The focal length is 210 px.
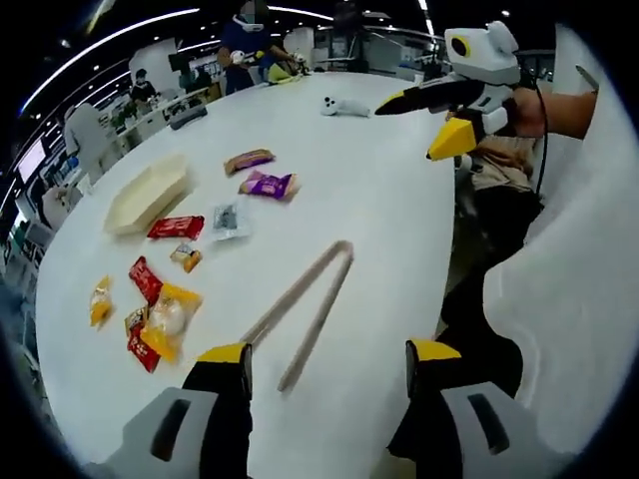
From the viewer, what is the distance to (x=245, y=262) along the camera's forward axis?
0.205m

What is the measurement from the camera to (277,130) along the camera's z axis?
42.5 centimetres

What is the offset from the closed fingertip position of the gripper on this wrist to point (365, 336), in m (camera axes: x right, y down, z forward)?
(0.035, 0.023, 0.032)

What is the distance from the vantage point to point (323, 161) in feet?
1.052

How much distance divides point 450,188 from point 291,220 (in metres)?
0.243

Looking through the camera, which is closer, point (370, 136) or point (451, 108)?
point (451, 108)

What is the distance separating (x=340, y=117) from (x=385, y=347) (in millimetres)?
517

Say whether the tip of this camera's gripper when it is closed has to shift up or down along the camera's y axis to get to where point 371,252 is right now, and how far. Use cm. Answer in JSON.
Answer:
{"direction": "up", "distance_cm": 4.3}

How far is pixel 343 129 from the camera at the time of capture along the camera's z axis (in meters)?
0.411

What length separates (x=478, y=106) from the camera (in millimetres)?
117

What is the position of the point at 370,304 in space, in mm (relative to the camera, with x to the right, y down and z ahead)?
(40, 51, 174)

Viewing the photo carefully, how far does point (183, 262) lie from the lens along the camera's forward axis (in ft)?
0.654

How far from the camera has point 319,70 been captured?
4.657ft

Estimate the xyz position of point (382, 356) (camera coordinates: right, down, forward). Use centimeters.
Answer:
(4.6, 8.7, 14.5)

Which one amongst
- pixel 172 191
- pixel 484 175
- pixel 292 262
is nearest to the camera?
pixel 292 262

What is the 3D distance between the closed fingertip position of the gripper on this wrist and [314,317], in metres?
0.046

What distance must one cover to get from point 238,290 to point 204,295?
0.127 feet

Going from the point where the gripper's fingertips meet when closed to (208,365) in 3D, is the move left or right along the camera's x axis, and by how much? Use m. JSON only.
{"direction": "left", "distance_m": 0.051}

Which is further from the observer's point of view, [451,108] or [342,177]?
[342,177]

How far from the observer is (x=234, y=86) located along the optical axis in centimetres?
111.1

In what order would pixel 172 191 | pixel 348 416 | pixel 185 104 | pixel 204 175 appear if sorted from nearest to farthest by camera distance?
pixel 348 416
pixel 172 191
pixel 204 175
pixel 185 104

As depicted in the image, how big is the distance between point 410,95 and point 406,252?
0.192 metres

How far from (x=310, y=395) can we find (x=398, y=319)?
9.5 cm

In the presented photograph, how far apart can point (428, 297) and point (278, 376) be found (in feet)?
0.481

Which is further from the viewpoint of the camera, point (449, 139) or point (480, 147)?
point (480, 147)

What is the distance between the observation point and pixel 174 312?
6.02 inches

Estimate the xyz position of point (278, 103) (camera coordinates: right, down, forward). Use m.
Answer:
(-0.166, -0.503, 0.611)
